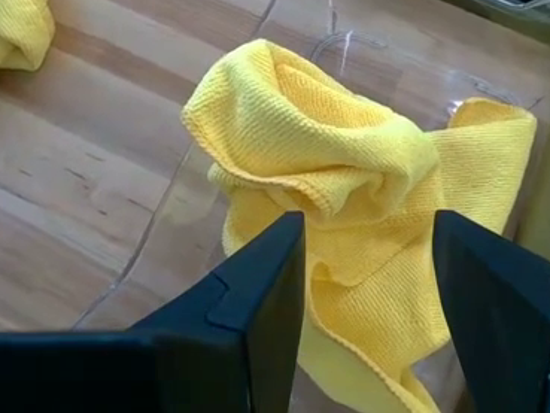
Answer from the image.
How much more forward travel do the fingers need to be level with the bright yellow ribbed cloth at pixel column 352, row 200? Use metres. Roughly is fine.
It's 0.10 m.
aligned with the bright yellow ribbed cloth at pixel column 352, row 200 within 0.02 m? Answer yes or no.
No.
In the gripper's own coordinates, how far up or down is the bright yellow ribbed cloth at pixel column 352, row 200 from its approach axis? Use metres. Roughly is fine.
It's 0.04 m down.
